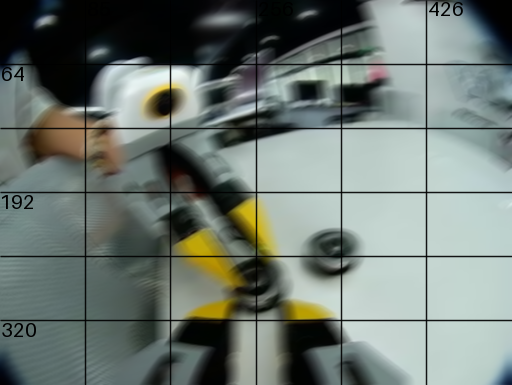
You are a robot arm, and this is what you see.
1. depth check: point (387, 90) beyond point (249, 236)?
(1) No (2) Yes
(2)
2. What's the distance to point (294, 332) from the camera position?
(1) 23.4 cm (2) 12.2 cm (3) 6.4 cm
(3)
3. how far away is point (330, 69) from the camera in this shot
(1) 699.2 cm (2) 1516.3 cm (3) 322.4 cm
(3)
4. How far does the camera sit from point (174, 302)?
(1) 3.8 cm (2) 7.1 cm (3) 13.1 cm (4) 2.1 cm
(3)
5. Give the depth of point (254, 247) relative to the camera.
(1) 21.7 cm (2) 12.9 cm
(2)
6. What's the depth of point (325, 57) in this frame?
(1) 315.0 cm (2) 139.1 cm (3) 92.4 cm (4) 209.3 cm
(1)
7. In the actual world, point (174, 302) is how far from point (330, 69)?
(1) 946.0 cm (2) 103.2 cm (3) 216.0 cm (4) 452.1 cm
(4)
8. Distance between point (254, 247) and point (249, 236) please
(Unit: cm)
0.8 cm
